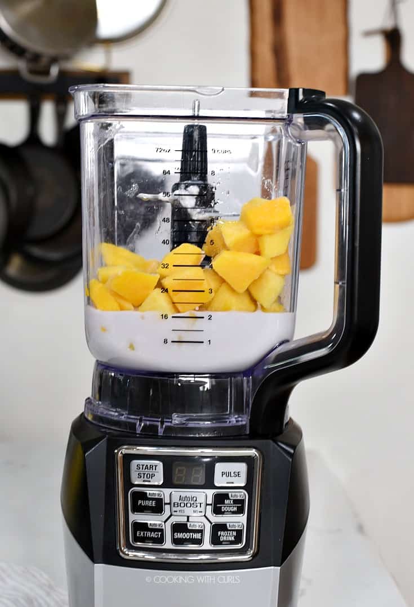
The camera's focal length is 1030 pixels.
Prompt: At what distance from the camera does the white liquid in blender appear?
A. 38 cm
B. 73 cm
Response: B. 73 cm

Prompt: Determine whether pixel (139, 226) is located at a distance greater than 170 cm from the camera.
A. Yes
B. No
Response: B. No

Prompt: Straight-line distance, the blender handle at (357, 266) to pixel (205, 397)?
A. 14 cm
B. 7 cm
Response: A. 14 cm

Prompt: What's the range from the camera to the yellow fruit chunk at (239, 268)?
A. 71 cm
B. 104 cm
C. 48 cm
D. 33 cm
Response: A. 71 cm

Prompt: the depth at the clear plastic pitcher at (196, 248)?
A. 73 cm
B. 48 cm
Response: A. 73 cm

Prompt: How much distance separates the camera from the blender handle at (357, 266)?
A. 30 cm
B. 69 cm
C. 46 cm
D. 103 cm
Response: B. 69 cm

